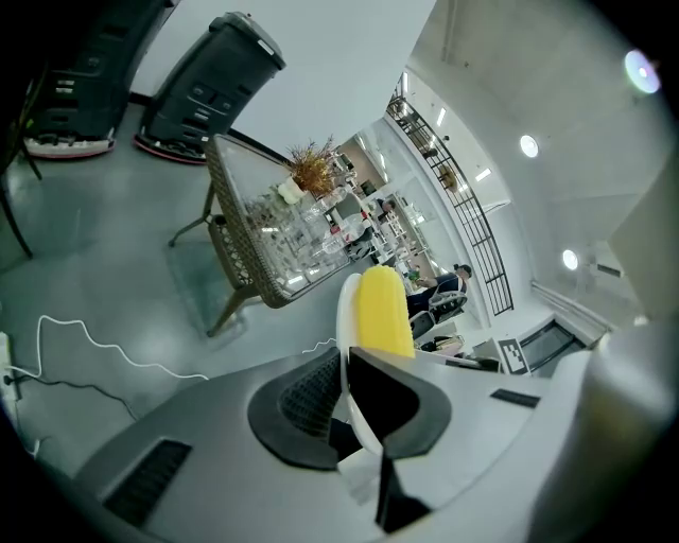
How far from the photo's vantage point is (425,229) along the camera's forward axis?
434.4 cm

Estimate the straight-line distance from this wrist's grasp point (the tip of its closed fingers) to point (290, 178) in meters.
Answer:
0.625

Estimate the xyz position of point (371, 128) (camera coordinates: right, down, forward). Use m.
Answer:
(0.995, -4.694, 4.201)

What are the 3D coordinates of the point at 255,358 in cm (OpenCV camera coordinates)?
(-50.6, 51.5, 80.8)

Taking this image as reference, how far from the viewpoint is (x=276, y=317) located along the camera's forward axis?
109.3cm

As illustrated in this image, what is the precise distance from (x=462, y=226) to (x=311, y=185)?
5.004 metres

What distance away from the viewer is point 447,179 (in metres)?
3.977

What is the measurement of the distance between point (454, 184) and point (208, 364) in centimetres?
613.5

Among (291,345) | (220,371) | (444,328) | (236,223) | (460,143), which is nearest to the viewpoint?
(236,223)

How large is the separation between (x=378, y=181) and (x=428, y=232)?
2354mm

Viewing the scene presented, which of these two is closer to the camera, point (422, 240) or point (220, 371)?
point (220, 371)

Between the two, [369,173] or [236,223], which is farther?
[369,173]

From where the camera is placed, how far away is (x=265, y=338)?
93.8 centimetres

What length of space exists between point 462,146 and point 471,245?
123.42 inches

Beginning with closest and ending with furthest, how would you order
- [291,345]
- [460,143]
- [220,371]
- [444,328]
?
[220,371], [291,345], [460,143], [444,328]

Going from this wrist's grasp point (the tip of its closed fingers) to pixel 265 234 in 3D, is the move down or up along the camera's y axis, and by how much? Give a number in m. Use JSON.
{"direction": "up", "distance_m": 0.160}

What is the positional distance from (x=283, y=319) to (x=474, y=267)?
5.265 meters

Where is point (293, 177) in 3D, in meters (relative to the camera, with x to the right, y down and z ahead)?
(-0.181, -0.354, 0.541)

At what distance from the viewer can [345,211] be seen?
1.793 meters

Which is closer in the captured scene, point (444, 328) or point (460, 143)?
point (460, 143)

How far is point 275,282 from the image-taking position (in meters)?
0.370

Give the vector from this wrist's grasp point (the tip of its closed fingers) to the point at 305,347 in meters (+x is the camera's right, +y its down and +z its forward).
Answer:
(-0.297, 0.549, 1.076)

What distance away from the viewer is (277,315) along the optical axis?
1112 mm

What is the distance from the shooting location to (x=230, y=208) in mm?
361

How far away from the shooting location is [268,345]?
935 mm

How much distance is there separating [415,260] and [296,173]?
4.802m

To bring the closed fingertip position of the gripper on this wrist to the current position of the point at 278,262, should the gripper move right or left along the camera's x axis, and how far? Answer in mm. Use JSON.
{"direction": "left", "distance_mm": 184}
